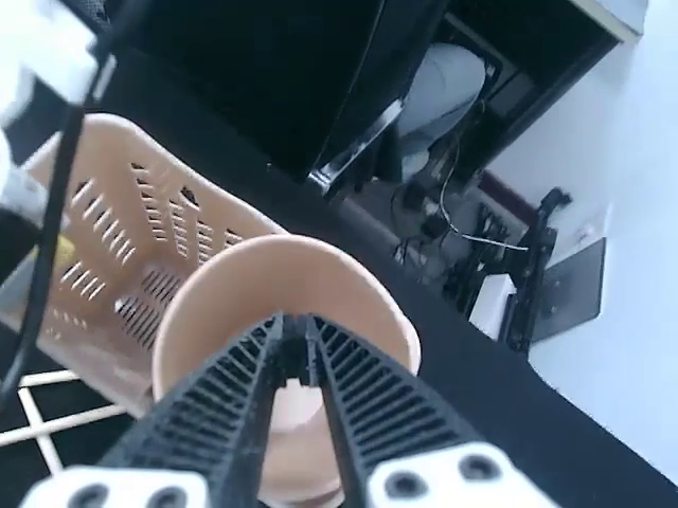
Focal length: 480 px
Q: The point at column 38, row 104 vs the point at column 361, row 427: how much deeper into the scene is the first?
A) 56.0cm
B) 26.2cm
A: B) 26.2cm
Q: What distance separates the point at column 441, row 443 from the camera?
A) 8.7cm
B) 12.8cm
C) 27.6cm
D) 18.8cm
A: A) 8.7cm
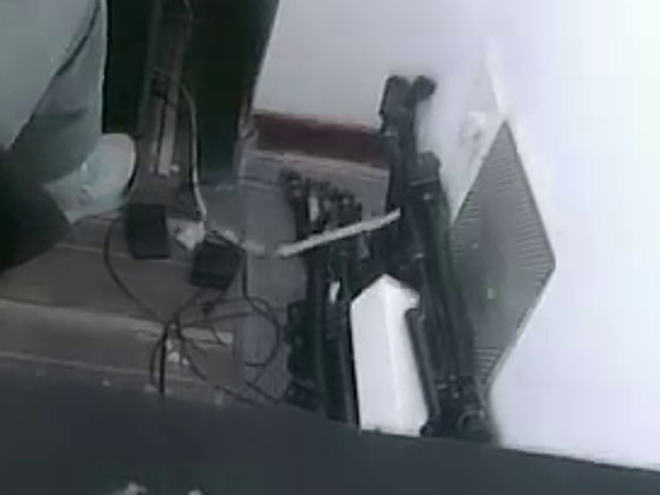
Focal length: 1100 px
Q: The point at column 243, row 231 vs the point at column 57, row 428: how much deeper into the scene is the first?
A) 33.3cm
B) 17.6cm
C) 63.2cm
D) 119.7cm
A: D) 119.7cm
Q: What distance separates the point at column 428, row 396 from the camera?
A) 32.5cm
B) 64.4cm
C) 127.9cm
D) 253.8cm
A: C) 127.9cm
